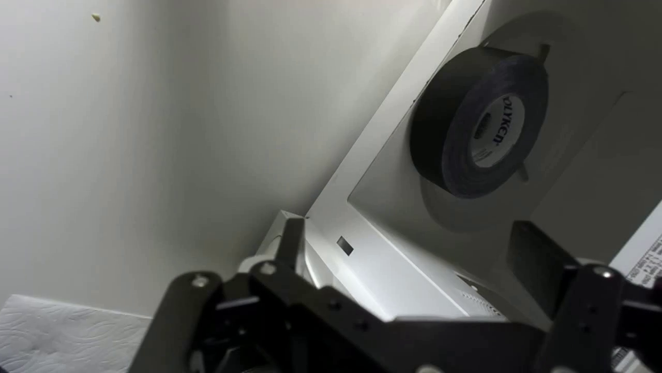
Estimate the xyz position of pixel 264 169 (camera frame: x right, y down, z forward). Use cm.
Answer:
(-7.2, -1.9, 39.1)

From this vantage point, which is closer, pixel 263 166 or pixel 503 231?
pixel 263 166

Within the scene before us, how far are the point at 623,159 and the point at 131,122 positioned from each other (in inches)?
25.87

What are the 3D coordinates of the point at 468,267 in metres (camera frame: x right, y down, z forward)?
(0.208, 0.122, 0.586)

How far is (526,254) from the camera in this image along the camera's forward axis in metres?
0.144

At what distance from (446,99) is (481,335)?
0.296 metres

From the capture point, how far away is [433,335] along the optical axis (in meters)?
0.089

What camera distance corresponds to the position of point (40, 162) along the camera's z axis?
0.293 meters

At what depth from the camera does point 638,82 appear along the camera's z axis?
1.825 ft

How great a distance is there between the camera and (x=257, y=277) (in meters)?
0.109

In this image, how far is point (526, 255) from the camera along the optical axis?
0.474 feet

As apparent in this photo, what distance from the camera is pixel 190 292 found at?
10.1 centimetres

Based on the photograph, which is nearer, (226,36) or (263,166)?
(226,36)

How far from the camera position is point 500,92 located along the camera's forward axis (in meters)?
0.359

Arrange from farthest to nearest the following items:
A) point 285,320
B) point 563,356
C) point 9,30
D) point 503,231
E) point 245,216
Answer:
point 503,231
point 245,216
point 9,30
point 285,320
point 563,356

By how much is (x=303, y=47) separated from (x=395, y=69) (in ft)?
0.376

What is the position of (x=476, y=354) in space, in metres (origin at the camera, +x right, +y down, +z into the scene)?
(0.031, 0.037, 0.084)

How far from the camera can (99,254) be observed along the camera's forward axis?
0.347m

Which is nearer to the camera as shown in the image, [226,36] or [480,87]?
[226,36]

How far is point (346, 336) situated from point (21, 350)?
423 mm

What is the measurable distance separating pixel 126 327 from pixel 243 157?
0.732ft

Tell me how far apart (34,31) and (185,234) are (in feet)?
0.668

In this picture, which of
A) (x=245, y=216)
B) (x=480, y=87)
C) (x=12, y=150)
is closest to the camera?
(x=12, y=150)
